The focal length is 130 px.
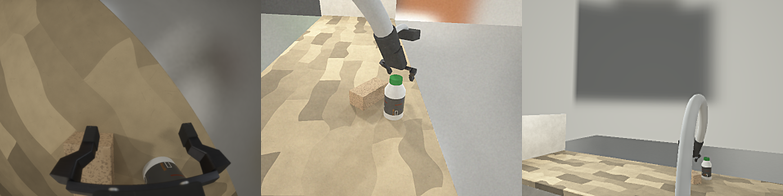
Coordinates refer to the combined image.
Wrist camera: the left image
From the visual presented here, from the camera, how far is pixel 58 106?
0.490 ft

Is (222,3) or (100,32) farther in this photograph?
(222,3)

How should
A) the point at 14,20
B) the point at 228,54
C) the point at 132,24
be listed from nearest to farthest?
the point at 14,20 < the point at 132,24 < the point at 228,54

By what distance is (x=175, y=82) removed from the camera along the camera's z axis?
0.90 meters

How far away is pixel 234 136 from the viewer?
0.99 metres

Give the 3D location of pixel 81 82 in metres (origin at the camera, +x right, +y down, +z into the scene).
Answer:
(-0.061, -0.019, 0.150)

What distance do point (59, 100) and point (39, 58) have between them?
0.223ft

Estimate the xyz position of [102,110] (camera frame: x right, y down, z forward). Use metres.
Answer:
(-0.034, 0.015, 0.154)

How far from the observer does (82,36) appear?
147 mm

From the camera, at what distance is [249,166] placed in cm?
106.3

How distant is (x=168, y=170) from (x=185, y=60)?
941mm

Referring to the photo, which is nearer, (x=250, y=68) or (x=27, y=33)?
(x=27, y=33)

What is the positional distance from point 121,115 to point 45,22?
0.18 m

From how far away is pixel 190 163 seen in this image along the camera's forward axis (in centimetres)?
16.8

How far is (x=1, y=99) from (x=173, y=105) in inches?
10.78

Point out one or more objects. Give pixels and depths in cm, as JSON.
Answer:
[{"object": "box", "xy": [101, 162], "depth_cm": 11.4}, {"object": "bottle", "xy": [161, 171], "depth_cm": 12.9}]

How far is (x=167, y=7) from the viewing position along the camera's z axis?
0.87 metres

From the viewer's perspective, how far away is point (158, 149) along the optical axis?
16.2 centimetres
